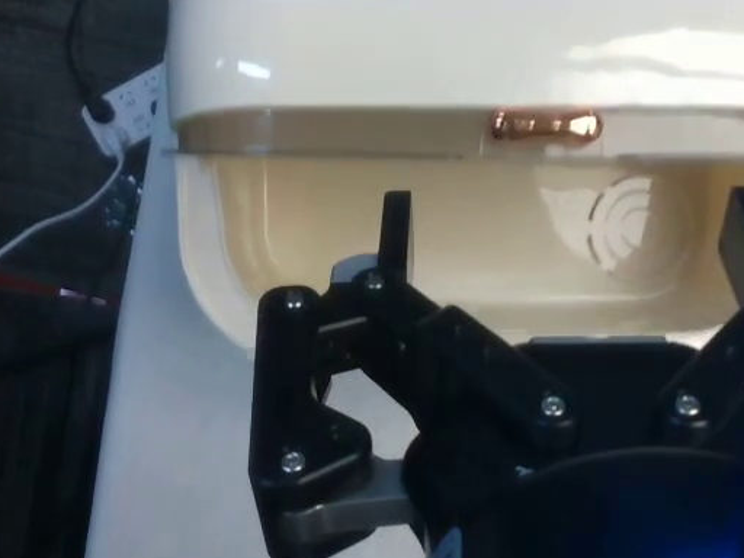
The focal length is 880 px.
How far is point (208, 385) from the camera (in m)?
0.628
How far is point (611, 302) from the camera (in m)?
0.622
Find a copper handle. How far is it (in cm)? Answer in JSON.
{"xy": [580, 127], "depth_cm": 34.3}
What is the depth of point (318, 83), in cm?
33.8
